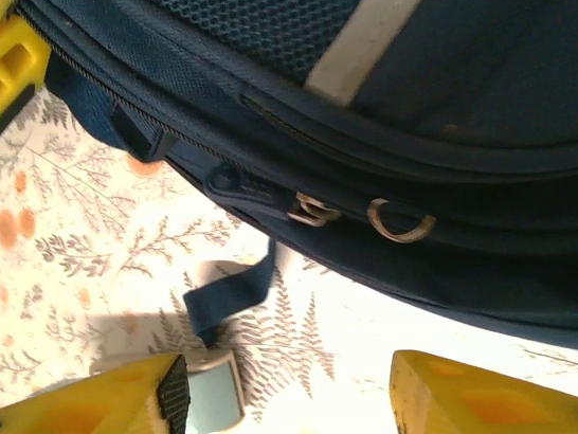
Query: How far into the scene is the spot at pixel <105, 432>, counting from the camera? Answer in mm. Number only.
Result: 60
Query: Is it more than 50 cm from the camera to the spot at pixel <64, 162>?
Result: no
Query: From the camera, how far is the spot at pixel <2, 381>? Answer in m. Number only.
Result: 0.420
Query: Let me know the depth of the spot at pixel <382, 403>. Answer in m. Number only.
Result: 0.209
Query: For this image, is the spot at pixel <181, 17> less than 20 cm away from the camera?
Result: yes
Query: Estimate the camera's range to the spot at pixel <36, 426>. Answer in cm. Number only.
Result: 6.2
